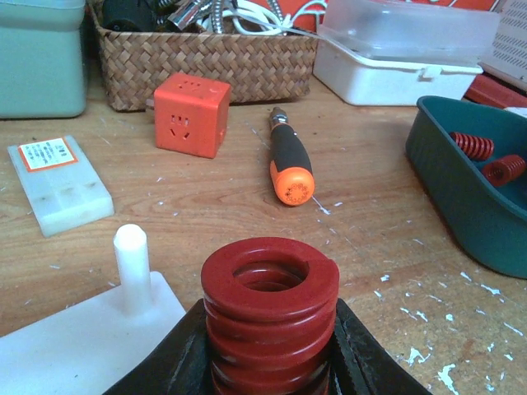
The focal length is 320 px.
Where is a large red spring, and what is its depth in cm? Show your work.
Pixel: (278, 333)
Edges: (207, 316), (335, 316)
Span in pixels = 335 − 207 = 128 px
Physical span ≈ 2.9 cm
Depth = focal length × physical span ÷ span in pixels = 320 × 2.9 ÷ 128 = 7.2 cm
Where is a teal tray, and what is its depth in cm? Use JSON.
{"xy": [486, 216], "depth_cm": 24.8}
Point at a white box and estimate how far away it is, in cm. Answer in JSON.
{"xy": [365, 81], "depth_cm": 47.1}
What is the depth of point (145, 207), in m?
0.255
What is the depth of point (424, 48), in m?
0.473
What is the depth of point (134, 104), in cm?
35.4
